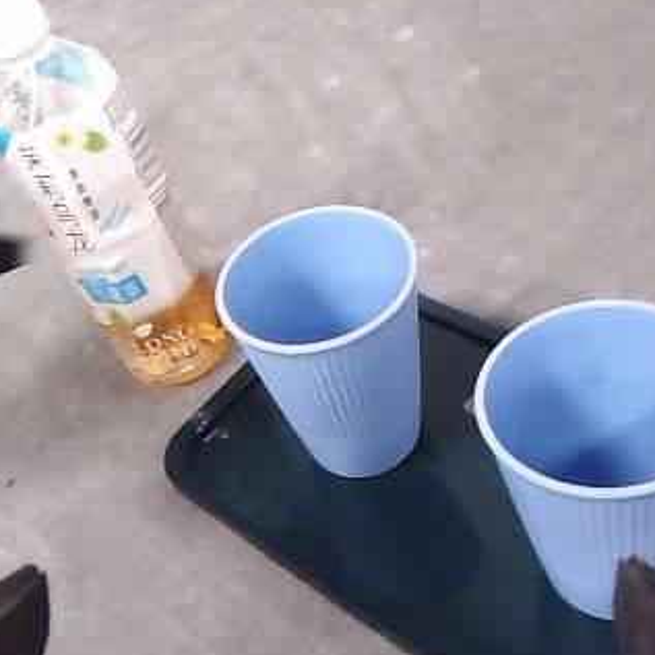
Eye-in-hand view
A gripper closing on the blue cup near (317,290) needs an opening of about 3 inches.
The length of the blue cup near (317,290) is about 5 inches.
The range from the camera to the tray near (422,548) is 16 inches.
